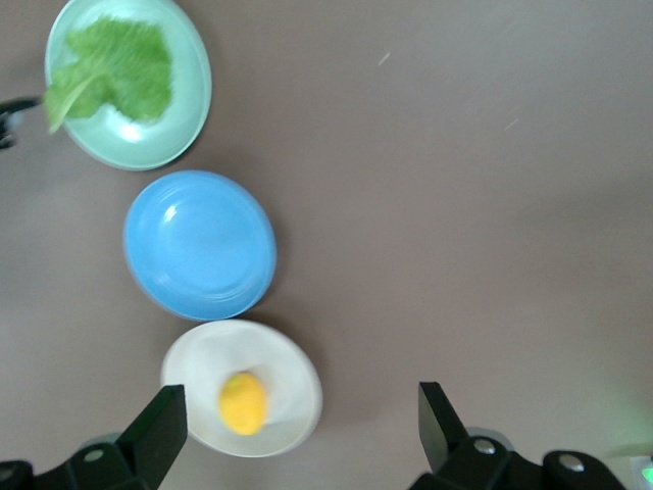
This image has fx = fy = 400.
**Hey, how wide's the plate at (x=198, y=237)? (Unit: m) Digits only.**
0.192

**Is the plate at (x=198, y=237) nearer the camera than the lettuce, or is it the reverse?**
lettuce

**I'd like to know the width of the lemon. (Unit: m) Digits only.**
0.064

